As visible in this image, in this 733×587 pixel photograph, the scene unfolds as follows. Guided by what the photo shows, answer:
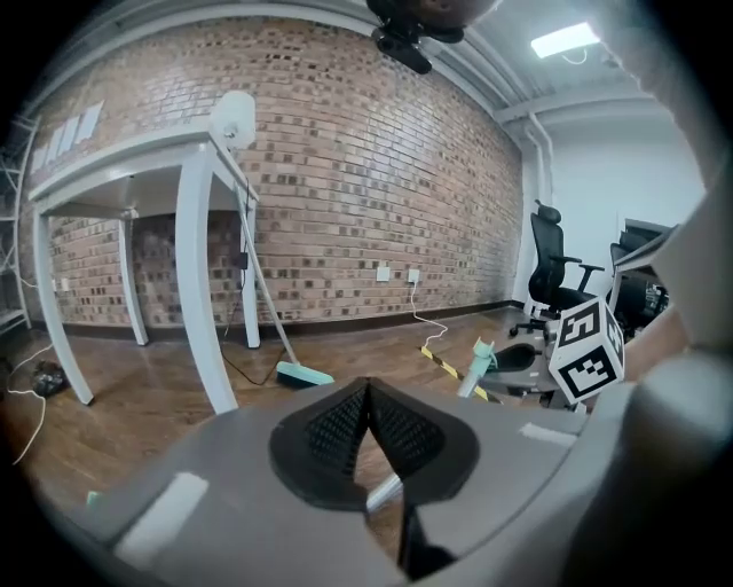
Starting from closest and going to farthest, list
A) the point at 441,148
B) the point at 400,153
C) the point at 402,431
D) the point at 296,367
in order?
1. the point at 402,431
2. the point at 296,367
3. the point at 400,153
4. the point at 441,148

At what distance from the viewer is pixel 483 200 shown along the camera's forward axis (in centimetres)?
139.7

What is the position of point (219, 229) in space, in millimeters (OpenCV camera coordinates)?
(-733, -314, 678)

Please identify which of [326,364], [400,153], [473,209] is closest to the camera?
[326,364]

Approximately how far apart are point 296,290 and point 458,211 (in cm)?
140.1

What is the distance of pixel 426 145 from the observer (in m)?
1.01

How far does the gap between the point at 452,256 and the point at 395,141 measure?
3.236 feet

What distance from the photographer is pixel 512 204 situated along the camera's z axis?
1661 millimetres

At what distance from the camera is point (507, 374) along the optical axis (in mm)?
184

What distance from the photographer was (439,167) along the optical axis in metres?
1.10

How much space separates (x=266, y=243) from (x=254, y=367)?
0.61m

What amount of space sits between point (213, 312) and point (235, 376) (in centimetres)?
40.6

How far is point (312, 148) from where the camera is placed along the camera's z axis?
2.468 feet

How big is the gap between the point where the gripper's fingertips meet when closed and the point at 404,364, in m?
0.80

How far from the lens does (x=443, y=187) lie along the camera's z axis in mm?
1162

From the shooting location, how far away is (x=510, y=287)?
6.619 feet

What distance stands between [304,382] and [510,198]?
2719mm

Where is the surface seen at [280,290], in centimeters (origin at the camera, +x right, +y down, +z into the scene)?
(-47.1, -1.2, 88.3)

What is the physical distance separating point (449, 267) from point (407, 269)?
45.8 centimetres

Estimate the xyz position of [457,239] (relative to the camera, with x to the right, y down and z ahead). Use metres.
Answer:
(0.780, -0.461, 1.342)

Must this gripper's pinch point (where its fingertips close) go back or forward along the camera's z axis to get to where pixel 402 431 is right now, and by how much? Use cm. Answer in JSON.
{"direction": "back", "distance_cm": 3.9}

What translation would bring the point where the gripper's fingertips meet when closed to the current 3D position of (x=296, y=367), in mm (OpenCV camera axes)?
(-260, 215, 456)

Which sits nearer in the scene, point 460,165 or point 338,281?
point 338,281

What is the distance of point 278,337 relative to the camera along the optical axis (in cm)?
92.7

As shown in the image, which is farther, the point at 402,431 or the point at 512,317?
the point at 512,317

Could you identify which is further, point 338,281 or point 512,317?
point 512,317

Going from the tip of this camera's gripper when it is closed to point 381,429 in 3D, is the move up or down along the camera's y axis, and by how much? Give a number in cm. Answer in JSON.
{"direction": "down", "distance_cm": 2.8}
